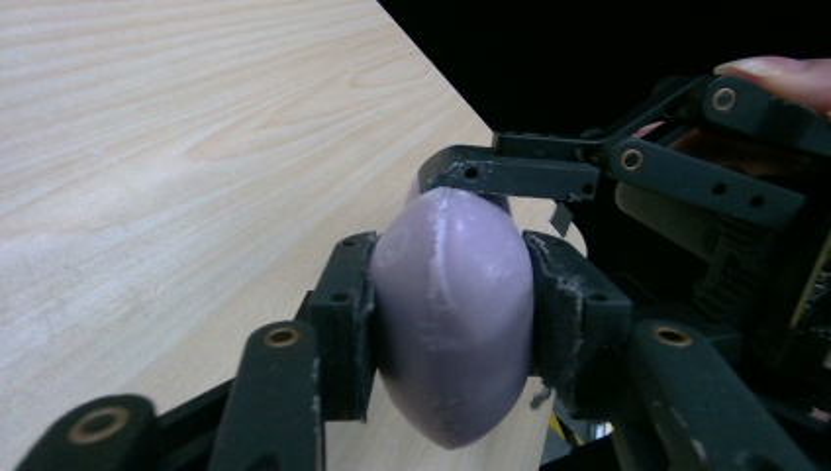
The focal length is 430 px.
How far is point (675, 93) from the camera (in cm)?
10.6
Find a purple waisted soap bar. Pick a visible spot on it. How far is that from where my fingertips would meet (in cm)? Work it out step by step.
Where the fingertips would meet: at (451, 263), depth ≈ 11.4 cm
Purple waisted soap bar: at (451, 261), depth ≈ 7.3 cm
Ahead = object depth − fingertip depth = 7.3 − 11.4 = -4.1 cm
Right of the fingertips ≈ -0.3 cm
Down from the fingertips ≈ -0.3 cm
Straight-line distance = √(ahead² + right² + down²) = √((-4.1)² + (-0.3)² + (-0.3)²) = 4.1 cm
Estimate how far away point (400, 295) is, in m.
0.077
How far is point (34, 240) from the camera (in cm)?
15.3
